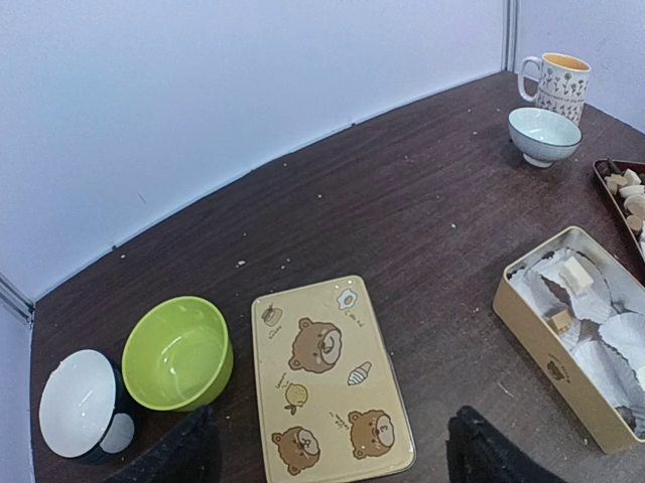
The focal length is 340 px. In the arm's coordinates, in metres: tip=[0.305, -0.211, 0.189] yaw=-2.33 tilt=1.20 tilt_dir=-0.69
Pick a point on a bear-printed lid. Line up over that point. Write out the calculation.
Bear-printed lid: pixel (335, 425)
Where the gripper would land: (375, 479)
Offset right in the picture ≈ -0.029 m
Offset up in the picture ≈ 0.045 m
Picture right, in the arm's axes = (cos(yaw), sin(yaw)) = (cos(-2.33), sin(-2.33)) = (-0.688, -0.725)
Picture up, in the arm's axes = (-sin(yaw), cos(yaw)) = (0.725, -0.688)
Move = offset right * picture right + offset up * picture up = -0.029 * (-0.688, -0.725) + 0.045 * (0.725, -0.688) = (0.053, -0.010) m
New position = tip + move = (0.305, -0.211) + (0.053, -0.010) = (0.358, -0.221) m
Length of the move = sqrt(0.053^2 + (-0.010)^2) = 0.054 m
Lined up before moving (within 0.02 m)? 0.054 >= 0.02, so no
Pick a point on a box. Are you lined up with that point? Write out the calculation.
Box: pixel (606, 425)
Where the gripper would land: (375, 479)
Offset right in the picture ≈ 0.182 m
Offset up in the picture ≈ 0.003 m
Picture right, in the arm's axes = (cos(yaw), sin(yaw)) = (cos(-2.33), sin(-2.33)) = (-0.688, -0.725)
Picture up, in the arm's axes = (-sin(yaw), cos(yaw)) = (0.725, -0.688)
Move = offset right * picture right + offset up * picture up = 0.182 * (-0.688, -0.725) + 0.003 * (0.725, -0.688) = (-0.123, -0.134) m
New position = tip + move = (0.305, -0.211) + (-0.123, -0.134) = (0.182, -0.345) m
Length of the move = sqrt((-0.123)^2 + (-0.134)^2) = 0.182 m
Lined up (within 0.02 m)? 0.182 >= 0.02, so no
